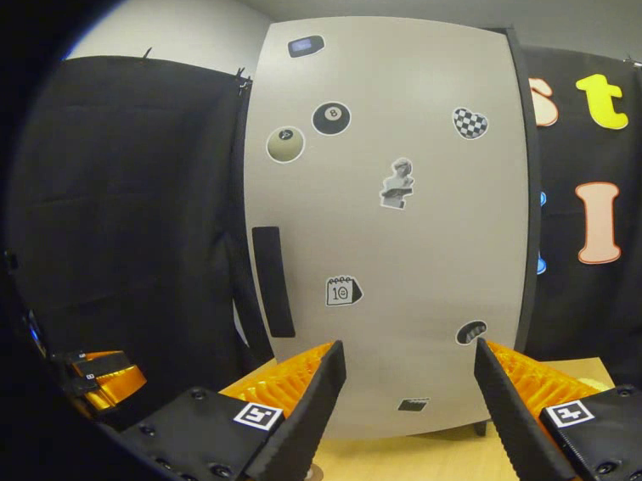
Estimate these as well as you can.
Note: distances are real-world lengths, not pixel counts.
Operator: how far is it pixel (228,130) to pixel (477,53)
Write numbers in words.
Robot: nine hundred thirty-nine millimetres
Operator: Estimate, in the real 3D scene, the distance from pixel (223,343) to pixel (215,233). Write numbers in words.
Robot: four hundred eighty-six millimetres
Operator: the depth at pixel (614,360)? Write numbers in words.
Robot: four hundred twenty-eight millimetres
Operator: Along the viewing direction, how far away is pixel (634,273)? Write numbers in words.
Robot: four hundred four millimetres
